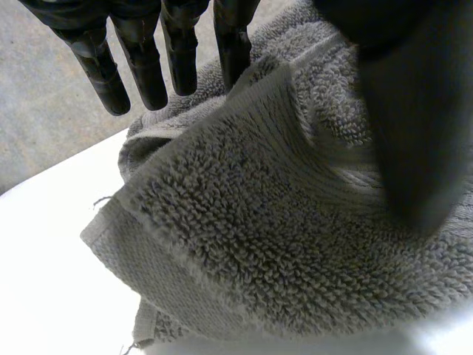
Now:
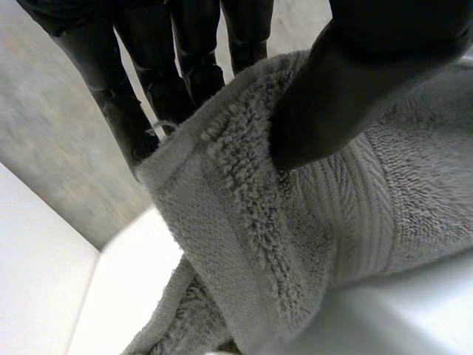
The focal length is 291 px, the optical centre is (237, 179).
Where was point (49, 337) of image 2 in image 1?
out of view
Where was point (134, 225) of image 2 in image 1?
[44, 175]
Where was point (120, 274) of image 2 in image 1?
[2, 227]
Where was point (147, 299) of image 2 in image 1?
[11, 263]
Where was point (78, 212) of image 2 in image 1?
out of view
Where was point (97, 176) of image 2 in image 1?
[3, 110]
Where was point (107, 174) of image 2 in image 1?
[17, 110]
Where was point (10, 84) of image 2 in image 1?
out of view
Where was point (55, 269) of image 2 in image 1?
out of view
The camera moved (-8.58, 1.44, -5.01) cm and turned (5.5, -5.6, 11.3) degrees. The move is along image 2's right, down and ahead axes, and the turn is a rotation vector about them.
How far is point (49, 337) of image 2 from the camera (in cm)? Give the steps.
Same point in image 1: out of view, so can't triangulate
Depth by eye ≈ 40.2 cm
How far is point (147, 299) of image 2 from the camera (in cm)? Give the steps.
Same point in image 1: (11, 263)
Lens distortion: small
Corrected for the turn = (11, 263) rotated by (-5.5, 5.6, -11.3) degrees = (68, 327)
Parallax in x = 68 - 147 = -79 px
Pixels from centre = 68 - 237 = -169 px
Depth = (focal length · move right - pixels from centre · move ahead) / parallax = (291 · (-8.58) - (-169) · (-5.01)) / (-79) = (-2496.78 - 846.69) / (-79) = -3343.47 / (-79) = 42.3 cm
